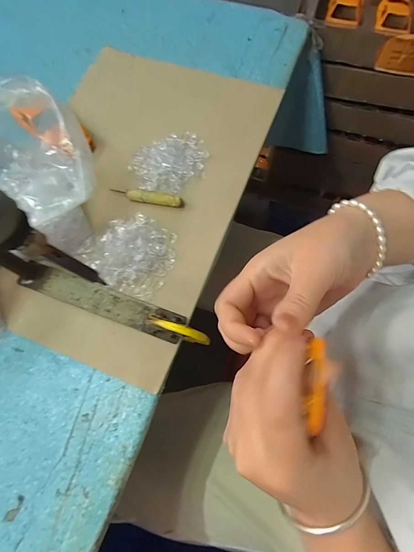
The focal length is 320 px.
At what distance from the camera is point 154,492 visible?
1.361 ft

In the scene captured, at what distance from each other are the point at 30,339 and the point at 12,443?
0.09 m

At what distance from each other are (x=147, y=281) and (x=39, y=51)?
0.42m

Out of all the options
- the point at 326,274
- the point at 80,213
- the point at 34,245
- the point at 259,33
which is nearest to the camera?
the point at 34,245

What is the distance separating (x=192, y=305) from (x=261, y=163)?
0.58m

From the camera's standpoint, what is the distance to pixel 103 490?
26.9 cm

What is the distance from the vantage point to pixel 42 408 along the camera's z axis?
0.30m

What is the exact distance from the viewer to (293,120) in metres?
0.53

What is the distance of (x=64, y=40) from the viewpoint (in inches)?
19.16

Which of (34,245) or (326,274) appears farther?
(326,274)

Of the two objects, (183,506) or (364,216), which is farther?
(183,506)

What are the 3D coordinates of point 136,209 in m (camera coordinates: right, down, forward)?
(-0.083, -0.079, 0.372)

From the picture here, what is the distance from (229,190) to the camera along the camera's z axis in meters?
0.38

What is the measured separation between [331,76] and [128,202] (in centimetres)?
41.8

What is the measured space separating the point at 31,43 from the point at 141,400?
0.55m

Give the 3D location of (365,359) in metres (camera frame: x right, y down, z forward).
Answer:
(0.128, 0.068, 0.256)

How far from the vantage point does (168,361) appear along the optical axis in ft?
1.00

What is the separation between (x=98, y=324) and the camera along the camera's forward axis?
0.32m

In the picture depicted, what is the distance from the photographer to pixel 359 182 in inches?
25.93

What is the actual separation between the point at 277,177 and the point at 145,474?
613 millimetres

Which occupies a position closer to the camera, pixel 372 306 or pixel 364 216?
pixel 364 216

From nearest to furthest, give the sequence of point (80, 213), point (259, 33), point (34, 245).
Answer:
point (34, 245) → point (80, 213) → point (259, 33)

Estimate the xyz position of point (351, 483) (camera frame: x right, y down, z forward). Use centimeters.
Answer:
(8.6, 12.3, 18.8)
